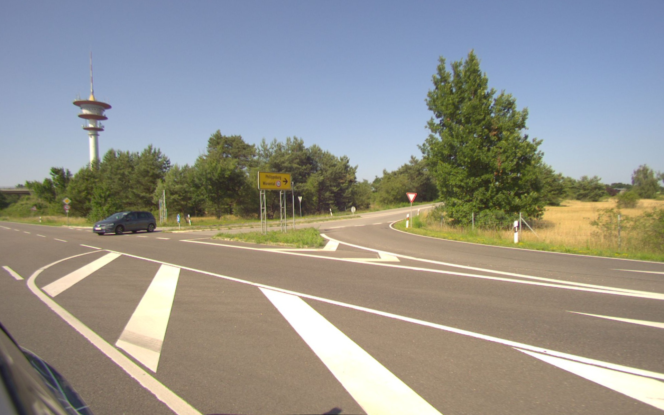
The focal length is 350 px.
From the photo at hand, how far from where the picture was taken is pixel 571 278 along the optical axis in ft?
23.5

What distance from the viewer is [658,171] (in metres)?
16.1

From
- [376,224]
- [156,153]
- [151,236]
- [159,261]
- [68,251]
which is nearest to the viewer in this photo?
[159,261]

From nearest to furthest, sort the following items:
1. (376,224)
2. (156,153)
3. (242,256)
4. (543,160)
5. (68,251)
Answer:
(242,256), (68,251), (543,160), (376,224), (156,153)

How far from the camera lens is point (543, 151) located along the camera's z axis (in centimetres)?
1955

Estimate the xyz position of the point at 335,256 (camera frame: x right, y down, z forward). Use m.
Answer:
(0.29, 1.55, 10.96)

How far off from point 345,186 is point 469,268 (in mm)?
63107

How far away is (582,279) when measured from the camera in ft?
23.4

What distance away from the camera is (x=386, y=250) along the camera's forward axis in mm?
12504

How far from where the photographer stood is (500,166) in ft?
62.3

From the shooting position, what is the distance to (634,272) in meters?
7.78

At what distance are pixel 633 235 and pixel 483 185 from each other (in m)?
8.14

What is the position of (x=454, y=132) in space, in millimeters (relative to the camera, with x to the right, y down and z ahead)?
(7385, -4141, 19911)

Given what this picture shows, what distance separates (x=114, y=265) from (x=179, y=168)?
105 feet

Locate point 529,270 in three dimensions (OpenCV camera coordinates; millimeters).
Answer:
(4837, 1492, 8248)

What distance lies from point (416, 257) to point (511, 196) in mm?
10648

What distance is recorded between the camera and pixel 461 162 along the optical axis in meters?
20.5

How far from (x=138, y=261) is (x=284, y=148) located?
4714 centimetres

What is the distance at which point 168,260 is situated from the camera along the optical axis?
420 inches

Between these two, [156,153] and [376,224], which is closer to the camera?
[376,224]

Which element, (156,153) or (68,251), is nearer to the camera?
(68,251)

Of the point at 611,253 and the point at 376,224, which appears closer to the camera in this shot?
the point at 611,253

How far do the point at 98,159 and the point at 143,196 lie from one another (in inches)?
852
